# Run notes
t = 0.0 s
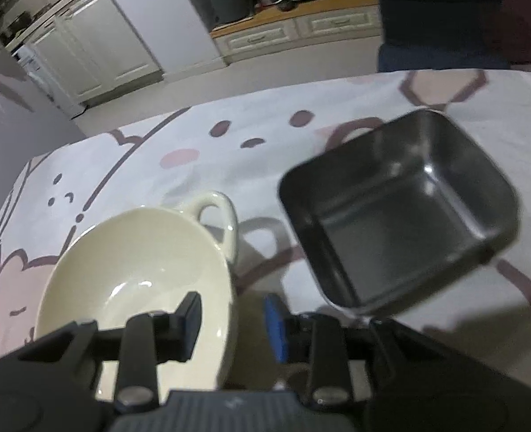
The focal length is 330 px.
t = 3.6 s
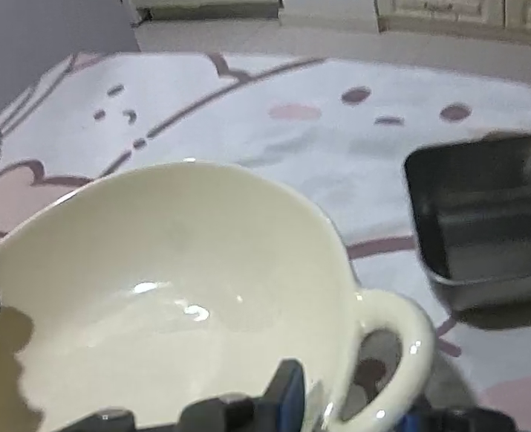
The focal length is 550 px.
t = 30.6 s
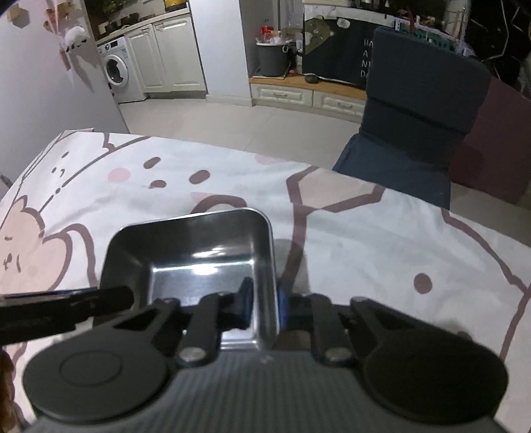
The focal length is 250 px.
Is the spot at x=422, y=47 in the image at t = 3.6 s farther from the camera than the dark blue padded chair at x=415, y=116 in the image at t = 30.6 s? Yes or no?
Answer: Yes.
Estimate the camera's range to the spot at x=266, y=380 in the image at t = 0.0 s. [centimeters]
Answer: 19.3 cm.
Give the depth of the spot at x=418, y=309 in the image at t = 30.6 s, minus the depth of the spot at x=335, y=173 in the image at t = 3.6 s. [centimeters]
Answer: -22.7 cm.
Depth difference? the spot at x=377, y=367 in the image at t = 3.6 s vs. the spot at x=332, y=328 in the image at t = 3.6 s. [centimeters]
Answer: 12.9 cm.
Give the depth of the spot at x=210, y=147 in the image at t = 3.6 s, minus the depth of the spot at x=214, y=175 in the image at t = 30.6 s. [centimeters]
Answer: 18.3 cm.
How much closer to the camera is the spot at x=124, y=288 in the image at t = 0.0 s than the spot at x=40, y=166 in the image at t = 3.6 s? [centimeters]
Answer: 30.2 cm.
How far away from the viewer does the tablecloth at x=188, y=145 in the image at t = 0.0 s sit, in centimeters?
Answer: 34.7 cm.
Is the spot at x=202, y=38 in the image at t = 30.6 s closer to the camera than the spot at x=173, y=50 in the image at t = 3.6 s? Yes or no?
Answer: Yes.
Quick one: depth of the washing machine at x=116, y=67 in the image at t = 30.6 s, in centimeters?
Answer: 198.3 cm.
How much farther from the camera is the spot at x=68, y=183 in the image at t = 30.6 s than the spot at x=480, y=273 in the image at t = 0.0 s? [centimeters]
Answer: 13.3 cm.
